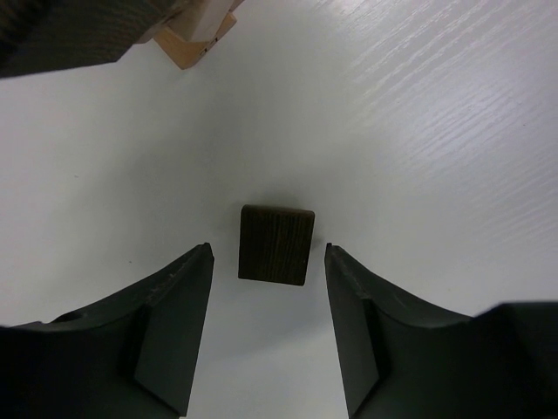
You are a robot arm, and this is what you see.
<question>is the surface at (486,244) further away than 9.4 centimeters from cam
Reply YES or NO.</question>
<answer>YES</answer>
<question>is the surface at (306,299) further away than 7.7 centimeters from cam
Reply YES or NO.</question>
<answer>YES</answer>
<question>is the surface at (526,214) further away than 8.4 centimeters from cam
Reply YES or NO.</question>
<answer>YES</answer>
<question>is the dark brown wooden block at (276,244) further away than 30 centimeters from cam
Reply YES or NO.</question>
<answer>NO</answer>
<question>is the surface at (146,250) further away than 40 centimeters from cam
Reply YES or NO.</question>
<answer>NO</answer>
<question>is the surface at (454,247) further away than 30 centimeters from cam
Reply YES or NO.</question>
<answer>NO</answer>
